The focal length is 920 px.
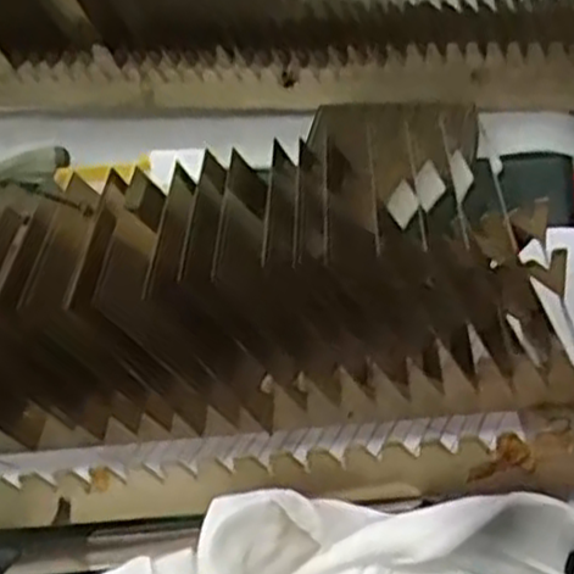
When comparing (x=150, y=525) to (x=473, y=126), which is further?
(x=473, y=126)

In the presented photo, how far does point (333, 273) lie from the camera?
12.83 inches

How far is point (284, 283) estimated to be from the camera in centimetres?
33.1

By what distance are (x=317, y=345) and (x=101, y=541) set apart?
0.119 meters

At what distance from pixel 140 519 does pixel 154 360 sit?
0.069m

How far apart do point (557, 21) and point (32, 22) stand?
368 millimetres

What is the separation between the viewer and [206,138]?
638 mm

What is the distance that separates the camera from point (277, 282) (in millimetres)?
331

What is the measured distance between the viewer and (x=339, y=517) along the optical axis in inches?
12.75

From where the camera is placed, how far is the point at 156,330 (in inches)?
13.09

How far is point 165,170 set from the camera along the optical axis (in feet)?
1.921

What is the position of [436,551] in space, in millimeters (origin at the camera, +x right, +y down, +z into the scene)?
(51, 90, 309)

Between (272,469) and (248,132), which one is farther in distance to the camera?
(248,132)

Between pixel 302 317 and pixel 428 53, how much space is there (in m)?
0.342

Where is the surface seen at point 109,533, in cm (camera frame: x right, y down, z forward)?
(-7.1, 9.9, 36.4)

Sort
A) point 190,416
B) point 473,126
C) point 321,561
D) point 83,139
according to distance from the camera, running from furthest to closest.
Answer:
point 83,139 > point 473,126 > point 190,416 > point 321,561

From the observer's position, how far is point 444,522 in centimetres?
31.1

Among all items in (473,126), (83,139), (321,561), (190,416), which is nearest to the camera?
(321,561)

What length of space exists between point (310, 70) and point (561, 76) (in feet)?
0.530

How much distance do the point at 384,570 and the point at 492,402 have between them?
0.088 metres

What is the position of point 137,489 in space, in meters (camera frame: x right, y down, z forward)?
(-0.057, 0.077, 0.347)

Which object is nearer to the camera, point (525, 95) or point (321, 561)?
point (321, 561)

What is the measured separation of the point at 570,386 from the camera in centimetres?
36.6
